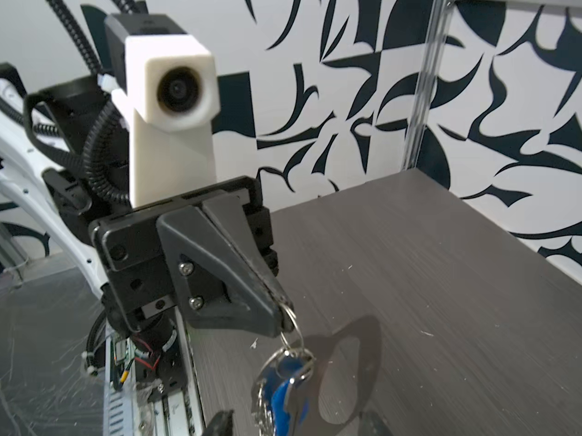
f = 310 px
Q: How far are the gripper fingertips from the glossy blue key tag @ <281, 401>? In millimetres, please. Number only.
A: 43
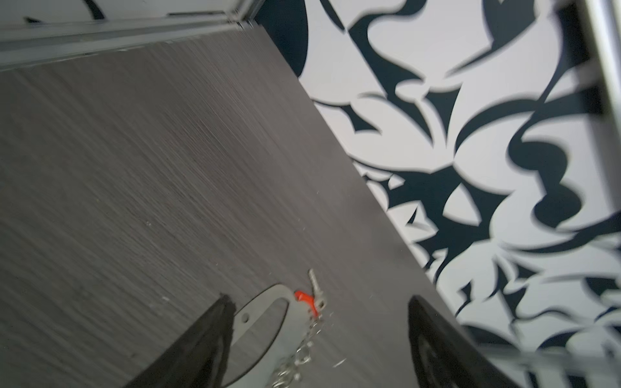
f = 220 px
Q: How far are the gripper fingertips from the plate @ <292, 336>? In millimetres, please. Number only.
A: 208
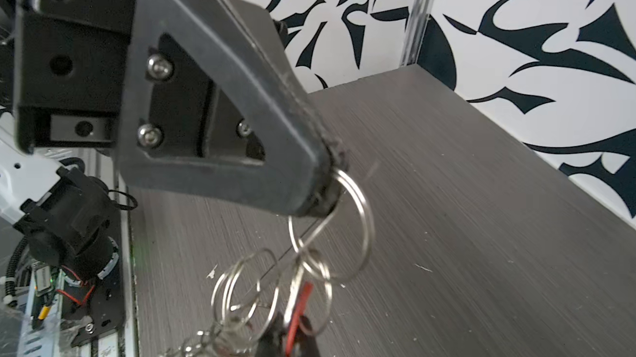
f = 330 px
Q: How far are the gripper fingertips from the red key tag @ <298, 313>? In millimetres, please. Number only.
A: 9
